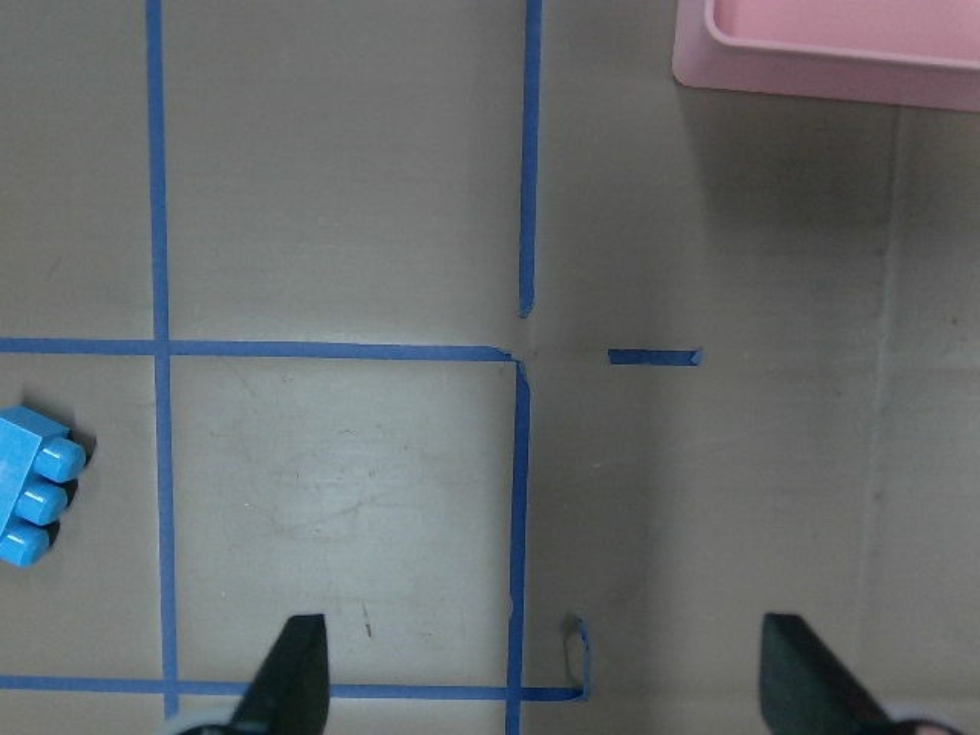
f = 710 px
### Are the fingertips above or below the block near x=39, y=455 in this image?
below

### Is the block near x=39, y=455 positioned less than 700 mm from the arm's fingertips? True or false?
true

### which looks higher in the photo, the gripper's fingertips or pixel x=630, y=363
pixel x=630, y=363

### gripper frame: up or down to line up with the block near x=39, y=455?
down

